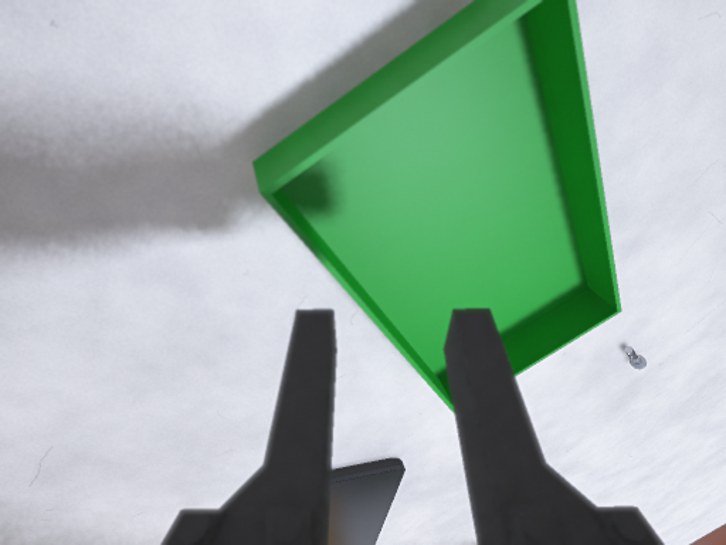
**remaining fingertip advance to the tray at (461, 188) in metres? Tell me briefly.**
0.066 metres from the fingertips.

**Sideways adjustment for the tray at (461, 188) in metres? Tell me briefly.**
For the tray at (461, 188): 0.030 metres to the right.

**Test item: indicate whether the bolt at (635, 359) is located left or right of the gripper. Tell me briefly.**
The answer is right.

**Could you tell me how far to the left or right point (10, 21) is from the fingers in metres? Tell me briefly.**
Best guess: 0.089 metres to the left.

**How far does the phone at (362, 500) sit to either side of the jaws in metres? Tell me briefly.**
It's 0.008 metres to the left.

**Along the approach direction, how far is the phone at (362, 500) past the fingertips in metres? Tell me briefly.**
0.020 metres from the fingertips.

